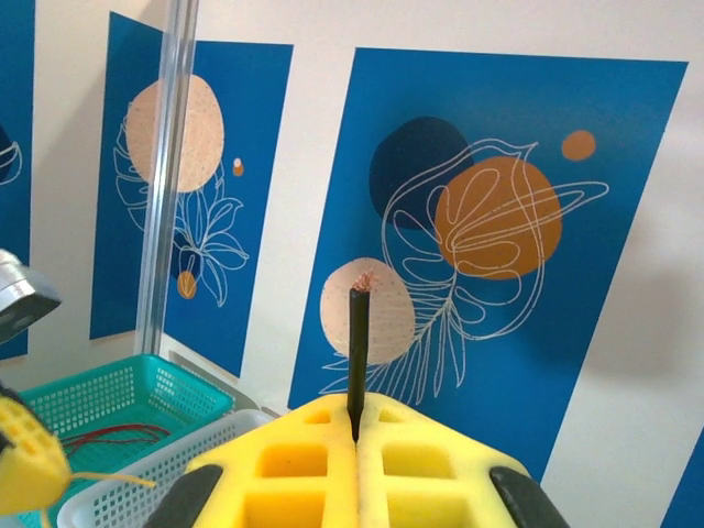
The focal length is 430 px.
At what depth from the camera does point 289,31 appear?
0.712 metres

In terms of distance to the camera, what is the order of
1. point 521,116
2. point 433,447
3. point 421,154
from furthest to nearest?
point 421,154, point 521,116, point 433,447

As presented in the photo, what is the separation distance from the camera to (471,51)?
21.95 inches

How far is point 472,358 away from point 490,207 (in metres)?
0.204

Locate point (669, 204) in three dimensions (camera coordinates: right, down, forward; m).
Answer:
(0.341, -0.064, 0.456)

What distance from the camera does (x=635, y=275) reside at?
478 millimetres

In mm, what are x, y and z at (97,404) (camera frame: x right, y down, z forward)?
(-483, 269, 820)

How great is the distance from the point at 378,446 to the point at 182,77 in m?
0.928

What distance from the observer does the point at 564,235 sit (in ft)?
1.686

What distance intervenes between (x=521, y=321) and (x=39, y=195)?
0.786 m

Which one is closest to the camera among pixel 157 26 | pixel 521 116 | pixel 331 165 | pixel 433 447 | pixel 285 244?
pixel 433 447

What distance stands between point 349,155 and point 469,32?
0.234 metres

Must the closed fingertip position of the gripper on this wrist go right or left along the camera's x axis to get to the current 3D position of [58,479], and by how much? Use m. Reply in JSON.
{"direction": "left", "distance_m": 0.155}

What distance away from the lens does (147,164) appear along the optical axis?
2.834ft

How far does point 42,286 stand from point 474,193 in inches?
18.97

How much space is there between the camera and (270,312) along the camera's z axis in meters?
0.786

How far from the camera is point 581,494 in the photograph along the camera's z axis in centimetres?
52.6

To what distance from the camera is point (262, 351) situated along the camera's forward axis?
2.642 ft

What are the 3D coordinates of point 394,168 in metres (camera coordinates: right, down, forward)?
(0.065, -0.138, 0.630)

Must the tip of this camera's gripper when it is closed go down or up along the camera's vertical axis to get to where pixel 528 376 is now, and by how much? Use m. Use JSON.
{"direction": "down", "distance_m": 0.110}

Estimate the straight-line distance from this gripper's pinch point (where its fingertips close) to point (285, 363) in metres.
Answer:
0.708

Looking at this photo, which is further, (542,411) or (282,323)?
(282,323)

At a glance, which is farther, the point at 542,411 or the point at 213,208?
the point at 213,208

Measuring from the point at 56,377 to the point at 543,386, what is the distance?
2.853 feet

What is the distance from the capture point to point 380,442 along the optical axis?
7.2 centimetres

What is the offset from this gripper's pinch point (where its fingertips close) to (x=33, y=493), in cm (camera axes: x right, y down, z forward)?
(-16.2, 8.3, 12.4)

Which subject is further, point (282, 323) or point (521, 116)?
point (282, 323)
